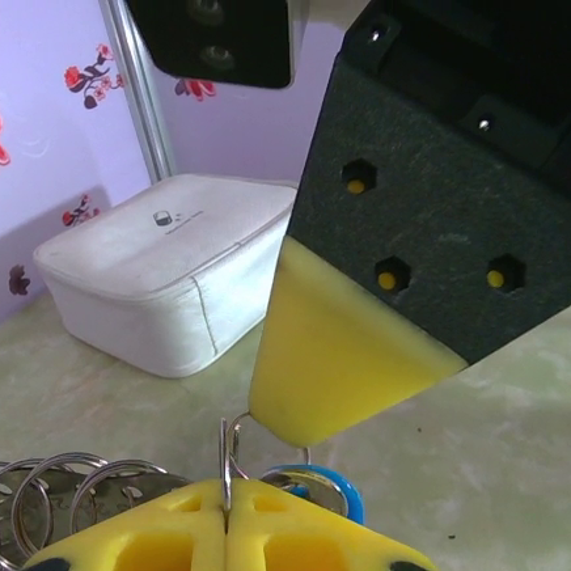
Q1. How far left or right should I steer the arm to line up with the white box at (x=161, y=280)? Measure in m.
A1. Left by 0.059 m.

Q2. Please tell me the depth of the white box as seen from the camera. Measure in m.
A2. 0.442 m.

